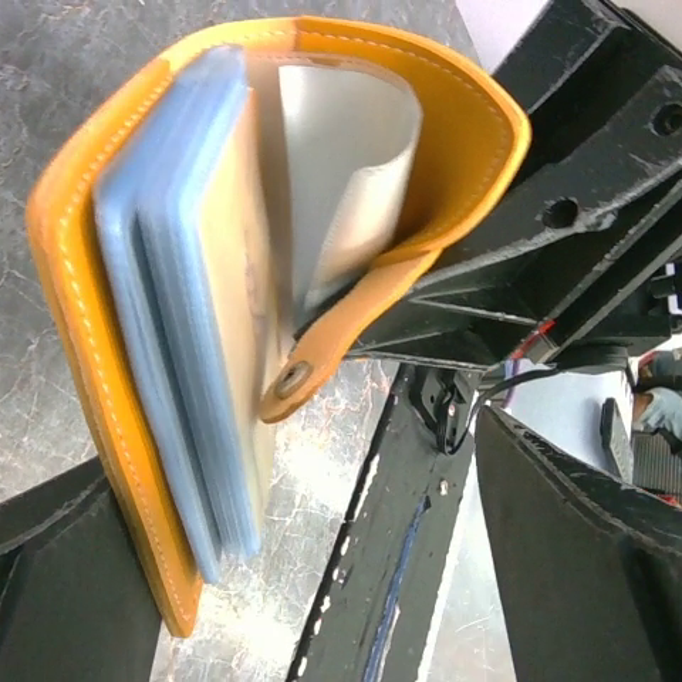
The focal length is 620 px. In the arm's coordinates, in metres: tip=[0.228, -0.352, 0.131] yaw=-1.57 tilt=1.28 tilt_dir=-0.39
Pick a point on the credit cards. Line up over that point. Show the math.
Credit cards: pixel (242, 284)
Going straight down, the gripper lands at: (70, 437)
Error right in the image ~ -0.057 m, after correcting for the viewing angle (in raw pixels, the point is right of the landing spot)
Error up in the image ~ 0.015 m
Image right, in the arm's axes = (cos(yaw), sin(yaw)) = (cos(-1.57), sin(-1.57)) = (0.001, -1.000)
Image up, in the arm's axes = (-sin(yaw), cos(yaw)) = (1.000, 0.001)
Move = error right * image right + error up * image up = -0.057 * (0.001, -1.000) + 0.015 * (1.000, 0.001) = (0.015, 0.057) m
Target = tip + move = (0.228, -0.352) + (0.015, 0.057) = (0.243, -0.295) m
Distance to move = sqrt(0.015**2 + 0.057**2) = 0.059 m
Lined up to begin with (within 0.02 m)? 0.059 >= 0.02, so no
